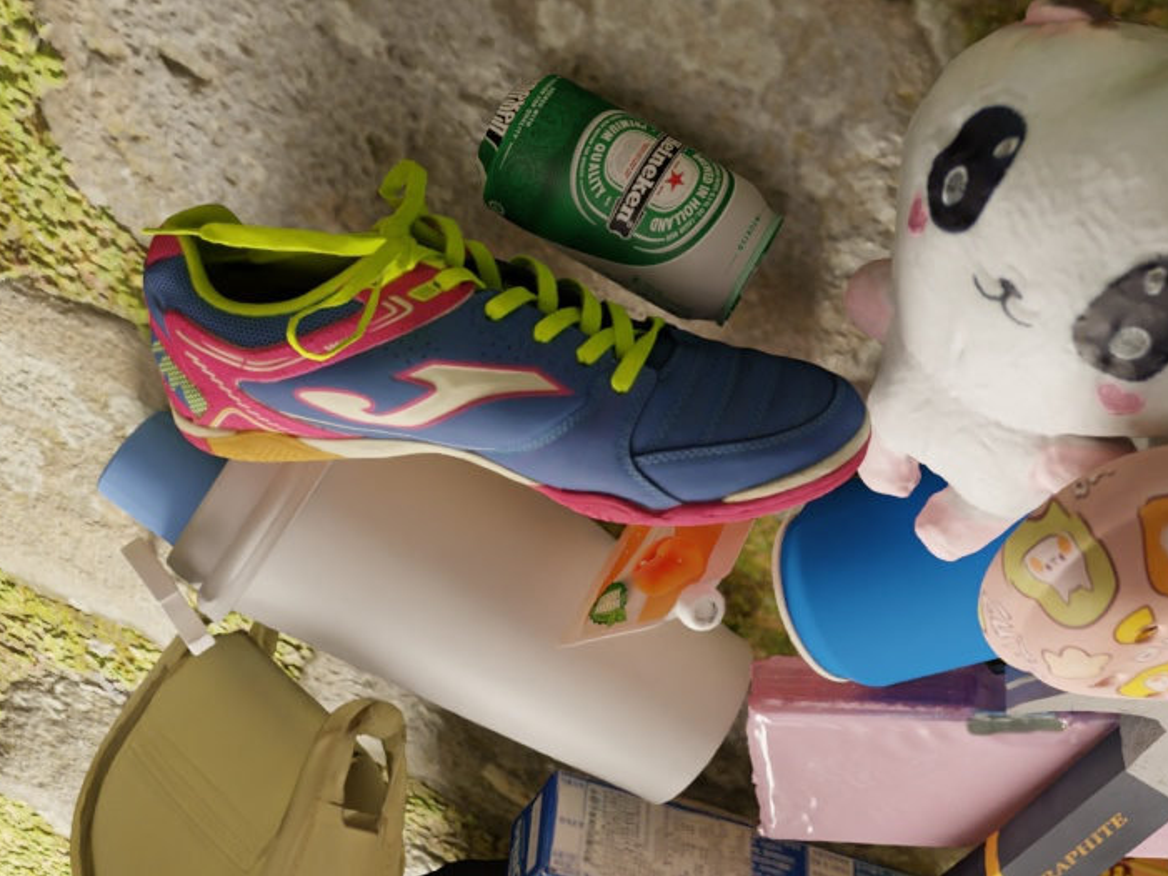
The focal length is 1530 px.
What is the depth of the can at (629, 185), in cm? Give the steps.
Edge pixels: (490, 121), (753, 272)
Real span across the view ≈ 10.5 cm
Span in pixels = sqrt((753 - 490)^2 + (272 - 121)^2) = 303 px
Depth = focal length * real span / span in pixels = 1530 * 10.5 / 303 = 53.0 cm
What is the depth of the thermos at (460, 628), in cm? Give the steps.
Edge pixels: (212, 484), (744, 706)
Real span across the view ≈ 23.8 cm
Span in pixels = sqrt((744 - 212)^2 + (706 - 484)^2) = 576 px
Depth = focal length * real span / span in pixels = 1530 * 23.8 / 576 = 63.2 cm
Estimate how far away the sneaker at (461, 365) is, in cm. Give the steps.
Edge pixels: (143, 287), (865, 406)
Real span across the view ≈ 23.3 cm
Span in pixels = sqrt((865 - 143)^2 + (406 - 287)^2) = 732 px
Depth = focal length * real span / span in pixels = 1530 * 23.3 / 732 = 48.7 cm
